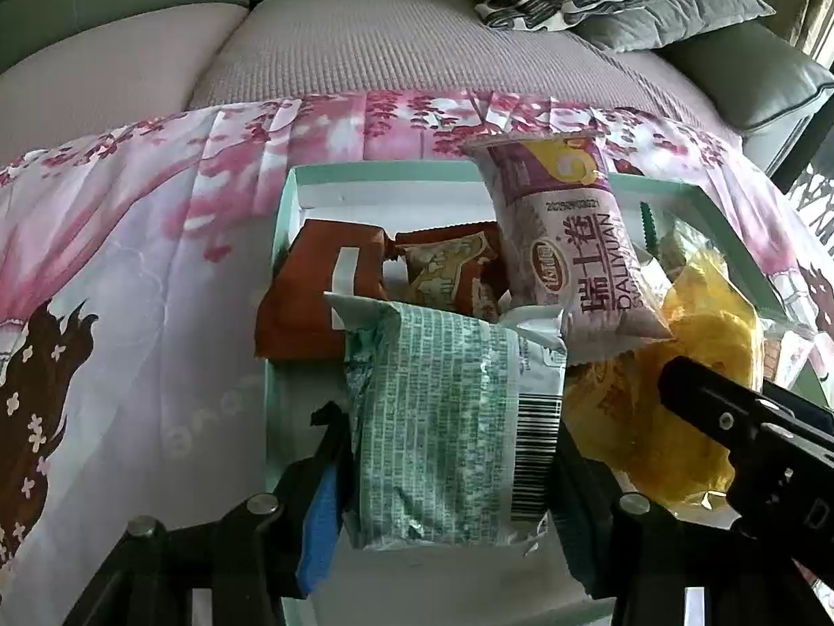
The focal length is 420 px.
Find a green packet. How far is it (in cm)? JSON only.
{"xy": [445, 429], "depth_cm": 9.5}
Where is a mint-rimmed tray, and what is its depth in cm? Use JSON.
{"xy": [282, 229], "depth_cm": 18.9}
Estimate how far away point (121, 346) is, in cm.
16.4
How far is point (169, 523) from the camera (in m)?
0.128
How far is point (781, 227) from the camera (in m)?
0.318
